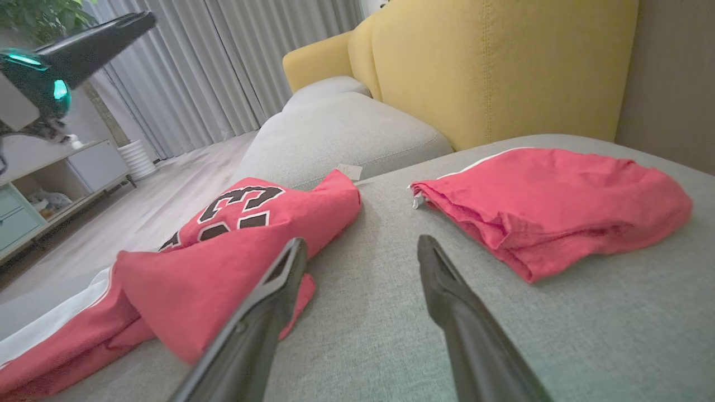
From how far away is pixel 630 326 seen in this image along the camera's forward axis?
147 millimetres

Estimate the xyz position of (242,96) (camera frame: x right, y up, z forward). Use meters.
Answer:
(-1.364, 1.504, 3.231)

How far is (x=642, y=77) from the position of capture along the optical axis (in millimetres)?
472

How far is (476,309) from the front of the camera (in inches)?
2.84

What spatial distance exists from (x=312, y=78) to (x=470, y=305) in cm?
285.3

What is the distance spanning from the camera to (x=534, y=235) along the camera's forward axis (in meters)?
0.177

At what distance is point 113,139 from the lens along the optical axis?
266.6 centimetres

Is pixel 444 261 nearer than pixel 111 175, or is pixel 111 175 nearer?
pixel 444 261

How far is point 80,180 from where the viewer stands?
2.045 meters

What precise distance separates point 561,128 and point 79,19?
3.621 meters

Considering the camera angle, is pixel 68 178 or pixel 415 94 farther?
pixel 68 178

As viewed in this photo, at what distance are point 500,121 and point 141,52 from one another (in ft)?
12.882

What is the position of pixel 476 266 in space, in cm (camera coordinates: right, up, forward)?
(8.9, -3.2, 20.6)

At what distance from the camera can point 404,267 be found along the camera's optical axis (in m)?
0.223

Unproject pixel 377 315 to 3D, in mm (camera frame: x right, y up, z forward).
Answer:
(13, -64, 192)

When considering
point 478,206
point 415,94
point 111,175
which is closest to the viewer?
point 478,206

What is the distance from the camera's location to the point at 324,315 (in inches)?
7.96

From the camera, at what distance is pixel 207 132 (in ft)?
11.045

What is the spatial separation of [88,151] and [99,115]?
27.69 inches

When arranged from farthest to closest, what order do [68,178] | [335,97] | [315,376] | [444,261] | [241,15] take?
[241,15] → [68,178] → [335,97] → [315,376] → [444,261]

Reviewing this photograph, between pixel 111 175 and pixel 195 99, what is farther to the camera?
pixel 195 99

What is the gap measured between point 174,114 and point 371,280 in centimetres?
396.4

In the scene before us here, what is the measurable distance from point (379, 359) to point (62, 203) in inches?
115.02
